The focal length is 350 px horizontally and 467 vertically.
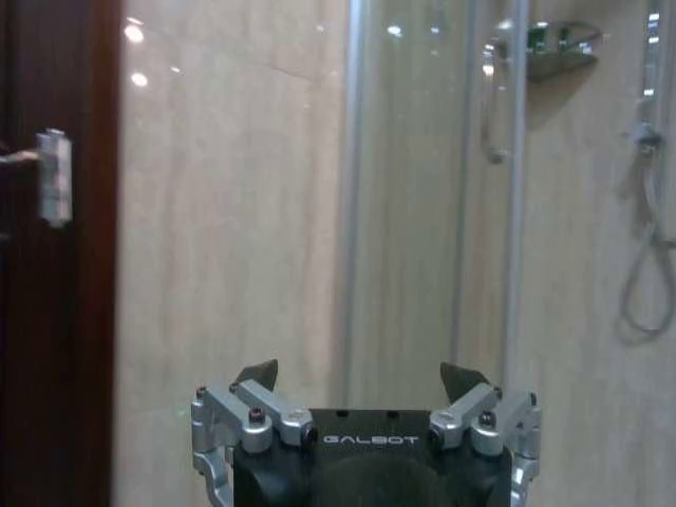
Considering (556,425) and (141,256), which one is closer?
(141,256)

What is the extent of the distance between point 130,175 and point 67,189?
14.8 centimetres

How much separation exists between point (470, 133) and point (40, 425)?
0.96 metres

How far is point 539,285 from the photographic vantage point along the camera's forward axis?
1270mm

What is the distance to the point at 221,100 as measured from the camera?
30.39 inches

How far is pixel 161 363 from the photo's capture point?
2.400ft

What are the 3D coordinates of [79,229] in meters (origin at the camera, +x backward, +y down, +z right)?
(-0.654, -0.041, -0.497)

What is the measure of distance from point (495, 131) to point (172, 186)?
2.100 ft

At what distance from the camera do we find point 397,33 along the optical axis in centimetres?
93.1

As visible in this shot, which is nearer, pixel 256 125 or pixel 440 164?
pixel 440 164

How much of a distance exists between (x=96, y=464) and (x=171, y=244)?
1.140ft

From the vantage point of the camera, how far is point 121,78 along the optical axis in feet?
2.22

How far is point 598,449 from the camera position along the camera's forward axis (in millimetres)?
1097

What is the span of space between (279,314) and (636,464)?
1106 millimetres

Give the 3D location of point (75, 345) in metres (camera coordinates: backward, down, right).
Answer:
(-0.654, 0.124, -0.505)

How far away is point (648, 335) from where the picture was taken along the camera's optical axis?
1.02m

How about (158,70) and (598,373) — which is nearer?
(158,70)

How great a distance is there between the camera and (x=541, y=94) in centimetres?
132.8

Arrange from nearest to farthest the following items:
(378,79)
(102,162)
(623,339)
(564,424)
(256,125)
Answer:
(102,162), (256,125), (378,79), (623,339), (564,424)

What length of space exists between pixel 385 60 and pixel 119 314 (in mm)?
791

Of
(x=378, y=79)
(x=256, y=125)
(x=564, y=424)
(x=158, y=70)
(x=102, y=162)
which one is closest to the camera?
(x=102, y=162)

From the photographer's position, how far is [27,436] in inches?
27.78

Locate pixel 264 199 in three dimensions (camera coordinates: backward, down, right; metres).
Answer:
(-0.828, -0.107, -0.184)
